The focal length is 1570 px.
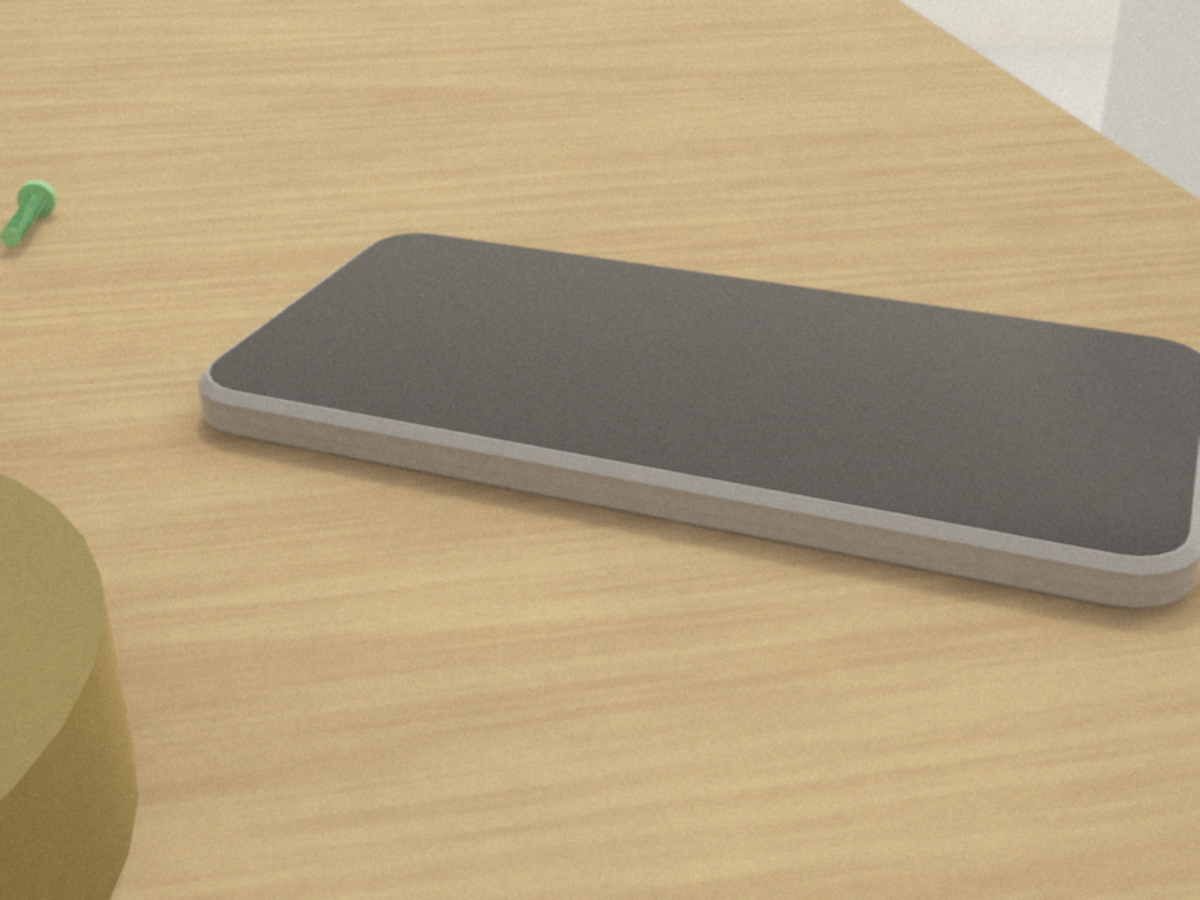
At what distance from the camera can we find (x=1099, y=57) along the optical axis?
2.917 meters

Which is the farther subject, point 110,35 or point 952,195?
point 110,35

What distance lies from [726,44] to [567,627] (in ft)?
0.933

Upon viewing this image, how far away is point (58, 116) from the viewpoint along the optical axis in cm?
38.9

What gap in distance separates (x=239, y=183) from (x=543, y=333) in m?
0.119

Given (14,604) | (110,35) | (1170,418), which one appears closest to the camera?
(14,604)

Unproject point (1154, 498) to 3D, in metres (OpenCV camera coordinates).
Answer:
(0.075, 0.007, 0.212)

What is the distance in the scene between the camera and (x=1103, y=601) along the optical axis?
7.96 inches

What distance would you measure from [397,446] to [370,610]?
0.035m

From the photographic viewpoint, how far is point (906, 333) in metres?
0.258

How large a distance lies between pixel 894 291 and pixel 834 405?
65 mm

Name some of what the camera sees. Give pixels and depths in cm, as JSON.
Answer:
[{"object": "phone", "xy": [746, 411], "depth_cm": 23.4}]

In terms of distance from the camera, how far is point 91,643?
15.7 centimetres

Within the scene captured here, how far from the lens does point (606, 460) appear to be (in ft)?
0.728

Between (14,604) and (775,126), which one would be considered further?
(775,126)

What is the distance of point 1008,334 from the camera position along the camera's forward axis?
25.8 centimetres

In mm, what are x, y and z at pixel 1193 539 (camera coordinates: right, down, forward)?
(77, 12, 204)

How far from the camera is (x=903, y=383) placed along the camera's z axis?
0.242 m
